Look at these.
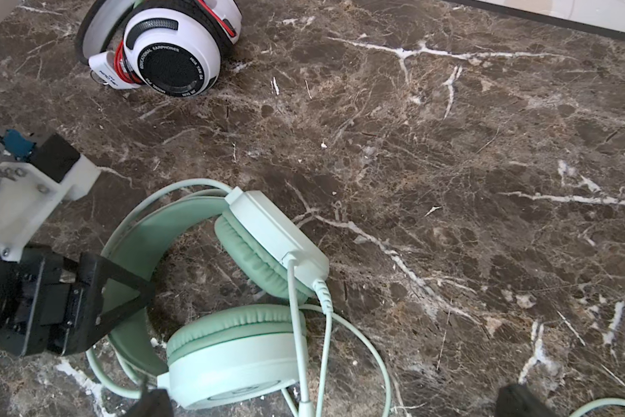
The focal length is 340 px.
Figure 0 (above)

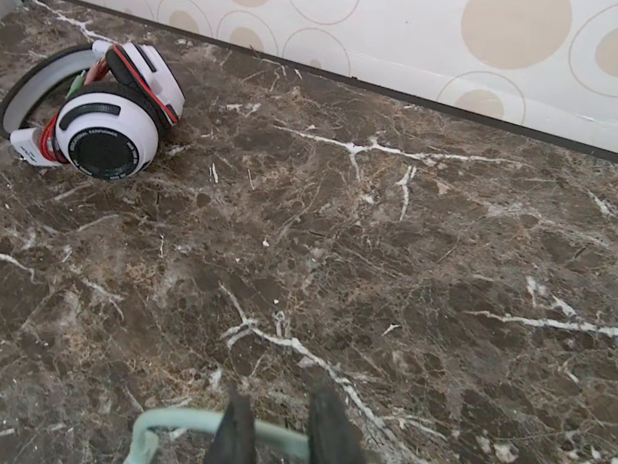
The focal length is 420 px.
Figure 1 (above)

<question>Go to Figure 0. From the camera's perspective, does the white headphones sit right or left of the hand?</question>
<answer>left</answer>
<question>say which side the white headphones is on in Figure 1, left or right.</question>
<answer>left</answer>
